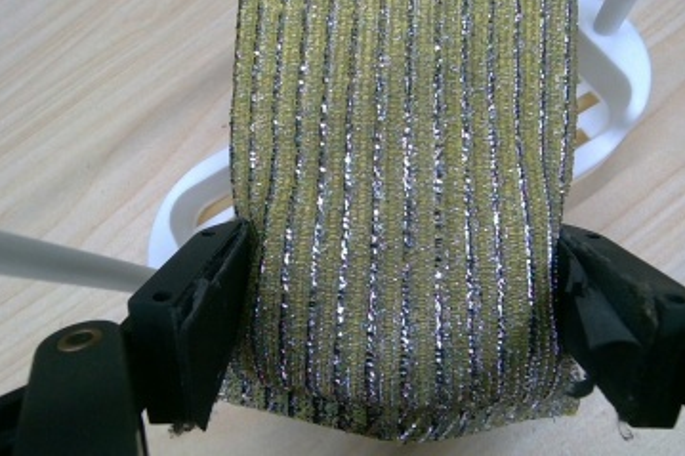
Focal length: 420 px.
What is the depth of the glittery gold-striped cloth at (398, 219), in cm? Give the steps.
Real size ≈ 6.5 cm
Edges: (252, 219), (560, 219)
Size in pixels = 560 - 252 = 308 px
Distance = focal length × real size / size in pixels = 420 × 6.5 / 308 = 8.9 cm
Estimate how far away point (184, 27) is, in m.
0.184
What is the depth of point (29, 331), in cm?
15.8
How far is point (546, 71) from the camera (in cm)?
8.7
